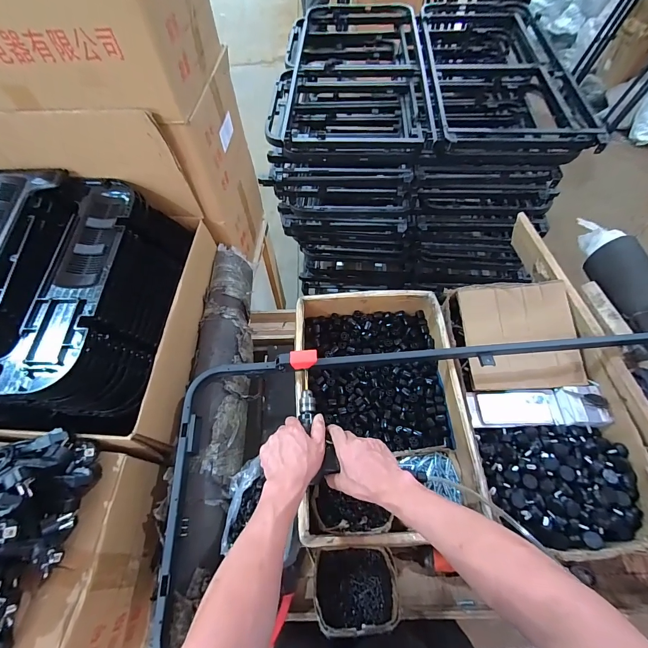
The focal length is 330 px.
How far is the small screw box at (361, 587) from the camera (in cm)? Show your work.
Edge pixels: (356, 547), (356, 638)
Actual span: about 17.6 cm
Span in pixels = 638 - 547 = 91 px
Distance = focal length * actual span / span in pixels = 330 * 17.6 / 91 = 63.8 cm
